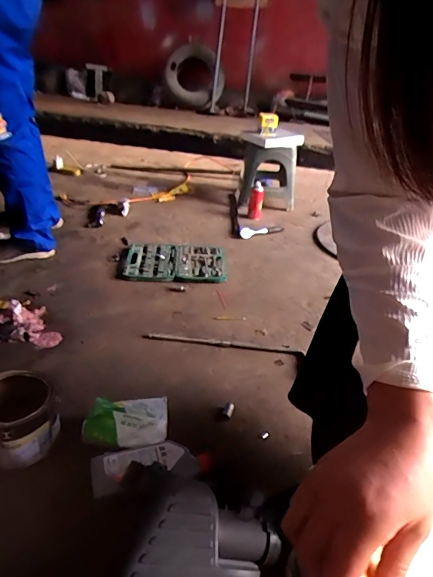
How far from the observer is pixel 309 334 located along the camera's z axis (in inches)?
50.81

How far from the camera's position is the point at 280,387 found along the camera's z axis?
1.109 m

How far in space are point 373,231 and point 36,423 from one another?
2.441 ft

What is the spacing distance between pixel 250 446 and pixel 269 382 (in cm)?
21.9

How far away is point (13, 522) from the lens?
758mm

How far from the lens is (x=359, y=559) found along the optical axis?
0.250m

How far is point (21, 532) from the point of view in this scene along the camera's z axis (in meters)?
0.746

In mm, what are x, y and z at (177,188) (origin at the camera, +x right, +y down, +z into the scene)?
(-218, -552, 2204)

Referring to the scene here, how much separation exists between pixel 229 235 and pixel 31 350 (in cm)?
97.4

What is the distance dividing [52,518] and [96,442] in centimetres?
16.3

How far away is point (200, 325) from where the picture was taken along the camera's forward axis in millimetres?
1304

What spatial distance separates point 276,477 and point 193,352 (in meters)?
0.431

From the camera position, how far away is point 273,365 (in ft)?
3.847

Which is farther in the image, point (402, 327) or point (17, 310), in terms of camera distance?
point (17, 310)

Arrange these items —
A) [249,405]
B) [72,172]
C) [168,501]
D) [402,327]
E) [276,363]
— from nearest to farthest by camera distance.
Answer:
[402,327]
[168,501]
[249,405]
[276,363]
[72,172]

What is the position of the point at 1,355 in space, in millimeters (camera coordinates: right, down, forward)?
(-611, 190, 1134)

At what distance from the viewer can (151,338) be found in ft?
4.016

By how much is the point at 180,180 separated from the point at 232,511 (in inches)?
78.50

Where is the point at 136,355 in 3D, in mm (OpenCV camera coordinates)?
(-228, 192, 1144)

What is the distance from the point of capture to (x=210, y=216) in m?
2.013

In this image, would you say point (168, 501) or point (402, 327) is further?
point (168, 501)

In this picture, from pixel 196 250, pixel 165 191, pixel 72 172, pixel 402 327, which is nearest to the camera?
pixel 402 327

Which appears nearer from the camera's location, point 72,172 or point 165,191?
point 165,191
